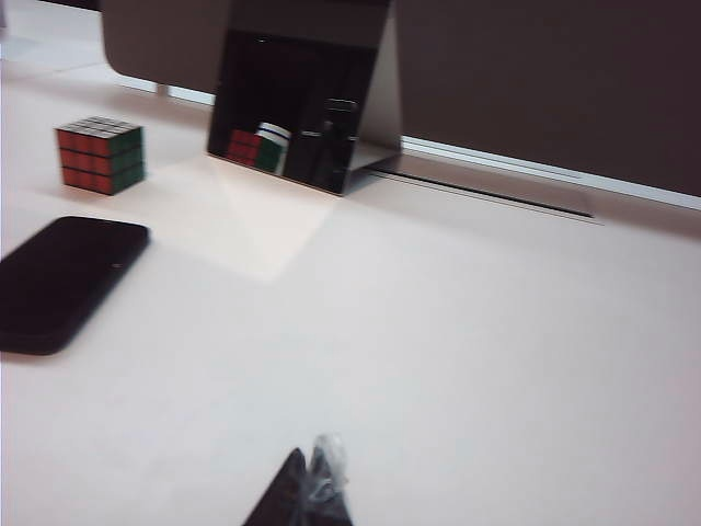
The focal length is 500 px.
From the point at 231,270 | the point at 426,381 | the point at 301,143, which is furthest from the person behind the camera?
the point at 301,143

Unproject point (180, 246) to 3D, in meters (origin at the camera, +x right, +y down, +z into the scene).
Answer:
(-0.154, -0.013, 0.434)

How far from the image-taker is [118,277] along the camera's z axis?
0.374 meters

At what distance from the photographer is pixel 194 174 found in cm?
57.2

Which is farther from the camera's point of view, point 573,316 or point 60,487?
point 573,316

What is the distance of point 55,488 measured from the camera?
233 millimetres

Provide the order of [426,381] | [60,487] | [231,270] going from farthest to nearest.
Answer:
[231,270] → [426,381] → [60,487]

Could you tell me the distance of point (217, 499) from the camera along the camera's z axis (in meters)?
0.241

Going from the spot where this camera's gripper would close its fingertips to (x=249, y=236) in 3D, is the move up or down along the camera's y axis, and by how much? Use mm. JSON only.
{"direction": "up", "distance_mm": 61}

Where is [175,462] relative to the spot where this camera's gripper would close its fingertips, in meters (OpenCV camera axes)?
(-0.083, 0.065, 0.159)

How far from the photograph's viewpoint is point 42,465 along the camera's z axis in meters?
0.242

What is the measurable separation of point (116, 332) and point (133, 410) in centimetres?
7.1

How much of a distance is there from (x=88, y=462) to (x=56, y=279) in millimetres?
156

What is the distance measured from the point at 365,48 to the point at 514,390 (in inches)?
15.38

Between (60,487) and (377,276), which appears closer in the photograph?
(60,487)

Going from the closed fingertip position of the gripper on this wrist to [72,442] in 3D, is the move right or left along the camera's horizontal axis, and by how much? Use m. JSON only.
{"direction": "left", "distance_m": 0.136}

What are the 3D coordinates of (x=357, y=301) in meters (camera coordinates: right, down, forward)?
(0.001, 0.033, 0.401)

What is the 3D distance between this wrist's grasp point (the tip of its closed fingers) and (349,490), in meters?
0.179

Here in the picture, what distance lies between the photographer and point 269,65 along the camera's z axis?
58.6 centimetres

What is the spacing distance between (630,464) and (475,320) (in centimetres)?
14.4

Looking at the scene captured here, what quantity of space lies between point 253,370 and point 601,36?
0.618m

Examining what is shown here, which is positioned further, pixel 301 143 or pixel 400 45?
pixel 400 45

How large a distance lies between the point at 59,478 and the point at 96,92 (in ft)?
2.344

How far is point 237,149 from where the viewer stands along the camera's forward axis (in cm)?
61.8

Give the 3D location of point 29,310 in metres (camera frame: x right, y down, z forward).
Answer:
(-0.209, 0.031, 0.319)

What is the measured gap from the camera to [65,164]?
0.489 m

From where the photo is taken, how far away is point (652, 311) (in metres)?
0.457
